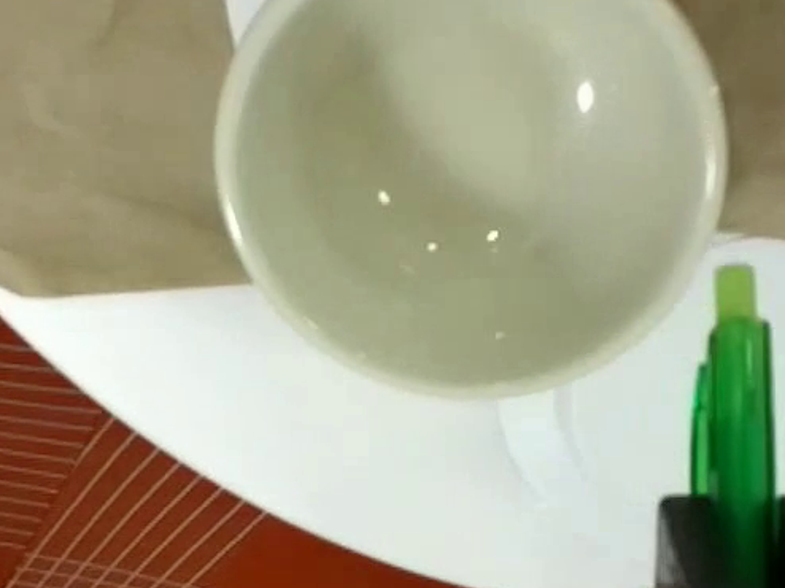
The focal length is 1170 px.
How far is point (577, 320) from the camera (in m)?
0.340
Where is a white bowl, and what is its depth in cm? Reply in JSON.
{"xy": [475, 123], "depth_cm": 34.5}
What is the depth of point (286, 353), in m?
0.399
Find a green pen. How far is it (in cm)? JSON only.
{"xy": [736, 390], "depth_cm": 16.9}
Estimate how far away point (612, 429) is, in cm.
42.2
